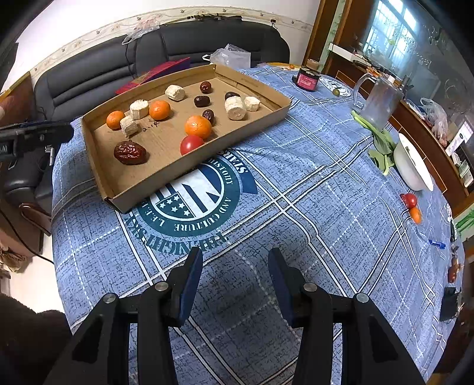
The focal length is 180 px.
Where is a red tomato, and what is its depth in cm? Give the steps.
Pixel: (191, 144)
Edges: (179, 148), (200, 137)
Size in pixels = √((200 - 179)² + (148 - 137)²) = 24 px
Real size ≈ 2.7 cm
Distance = focal length × real size / size in pixels = 180 × 2.7 / 24 = 20.3 cm
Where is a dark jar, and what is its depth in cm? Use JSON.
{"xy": [308, 78], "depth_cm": 35.6}
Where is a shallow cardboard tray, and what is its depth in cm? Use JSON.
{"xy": [99, 175], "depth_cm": 15.4}
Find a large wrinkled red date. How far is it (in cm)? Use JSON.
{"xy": [129, 152], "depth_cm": 18.8}
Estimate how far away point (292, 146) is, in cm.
25.6
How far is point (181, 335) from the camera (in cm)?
12.3
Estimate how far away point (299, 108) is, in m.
0.307
